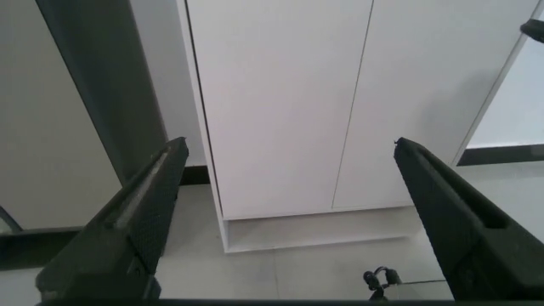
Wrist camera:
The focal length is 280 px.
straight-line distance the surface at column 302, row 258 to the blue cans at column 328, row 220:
no blue cans visible
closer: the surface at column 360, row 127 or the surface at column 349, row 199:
the surface at column 360, row 127
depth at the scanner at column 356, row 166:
not found
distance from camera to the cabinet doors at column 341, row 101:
50 centimeters
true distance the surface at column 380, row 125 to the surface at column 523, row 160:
85 centimeters
